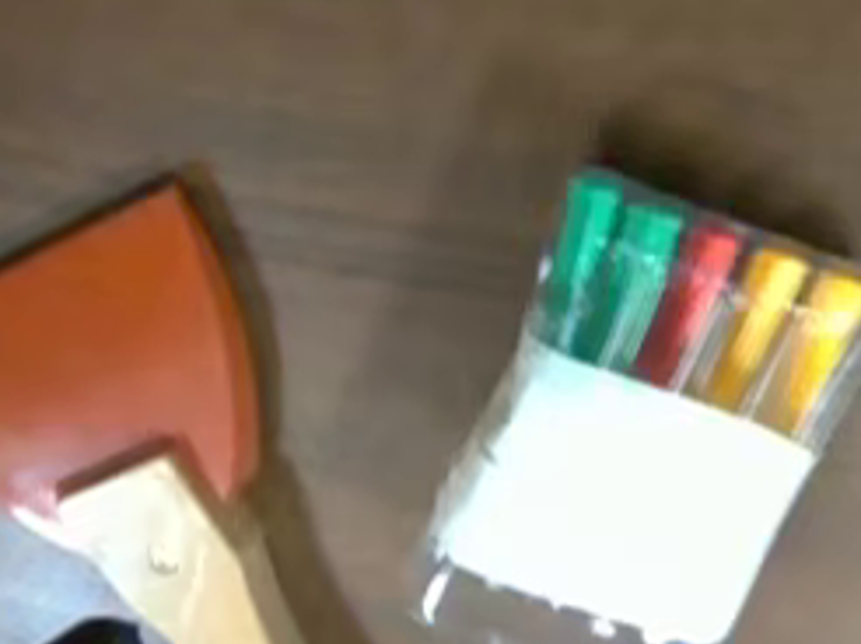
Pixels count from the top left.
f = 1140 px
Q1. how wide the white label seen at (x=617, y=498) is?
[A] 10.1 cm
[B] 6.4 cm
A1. [B] 6.4 cm

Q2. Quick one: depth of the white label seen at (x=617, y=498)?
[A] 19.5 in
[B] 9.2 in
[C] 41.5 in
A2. [B] 9.2 in

